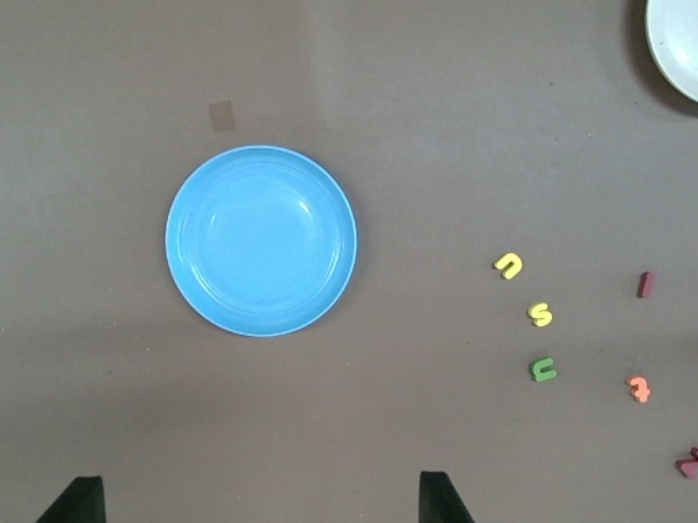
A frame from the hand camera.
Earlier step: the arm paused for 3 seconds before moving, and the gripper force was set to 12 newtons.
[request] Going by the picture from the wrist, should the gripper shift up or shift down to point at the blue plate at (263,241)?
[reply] up
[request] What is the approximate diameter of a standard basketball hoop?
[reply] About 46 centimetres (18 inches)
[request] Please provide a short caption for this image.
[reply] Plates and colourful pieces on a surface
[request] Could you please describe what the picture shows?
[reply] The picture shows a blue plate on a grey-brown surface, with several small colourful pieces to its right, part of a white plate in the upper right corner, and two dark gripper fingers at the bottom edge.
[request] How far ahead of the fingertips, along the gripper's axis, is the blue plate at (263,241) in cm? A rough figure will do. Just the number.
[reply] 41
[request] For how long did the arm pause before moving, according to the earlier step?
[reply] 3 seconds
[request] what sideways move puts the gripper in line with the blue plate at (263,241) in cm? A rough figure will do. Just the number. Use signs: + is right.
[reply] -3
